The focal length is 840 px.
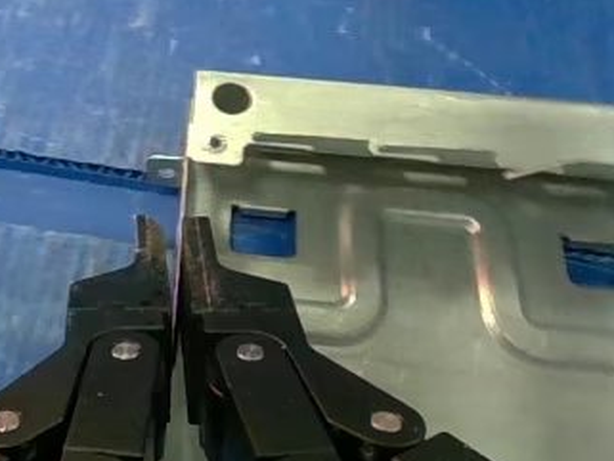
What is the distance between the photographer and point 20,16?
165mm

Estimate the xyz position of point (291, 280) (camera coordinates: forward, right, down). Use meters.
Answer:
(0.144, -0.003, 0.008)

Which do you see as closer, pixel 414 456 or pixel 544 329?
pixel 414 456

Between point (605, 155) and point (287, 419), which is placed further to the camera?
point (605, 155)

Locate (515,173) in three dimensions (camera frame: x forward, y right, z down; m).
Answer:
(0.146, 0.033, -0.009)

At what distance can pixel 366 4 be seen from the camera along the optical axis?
0.187 meters

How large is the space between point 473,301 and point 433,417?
0.024 metres

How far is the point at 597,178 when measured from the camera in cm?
15.5

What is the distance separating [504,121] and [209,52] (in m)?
0.059

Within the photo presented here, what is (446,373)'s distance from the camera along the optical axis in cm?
14.1

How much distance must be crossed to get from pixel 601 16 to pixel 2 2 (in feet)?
0.427

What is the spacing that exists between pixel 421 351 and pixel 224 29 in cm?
7.8

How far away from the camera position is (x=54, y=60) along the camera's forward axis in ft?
0.525

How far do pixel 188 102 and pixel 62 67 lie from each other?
0.086ft

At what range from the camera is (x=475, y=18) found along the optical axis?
19.2 cm

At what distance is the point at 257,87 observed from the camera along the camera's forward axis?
14.3cm

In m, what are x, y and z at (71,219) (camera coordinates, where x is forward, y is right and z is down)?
(0.142, -0.041, -0.002)

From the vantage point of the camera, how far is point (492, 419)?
0.138 metres

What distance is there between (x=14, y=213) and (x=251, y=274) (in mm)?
43

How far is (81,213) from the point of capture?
0.143 m
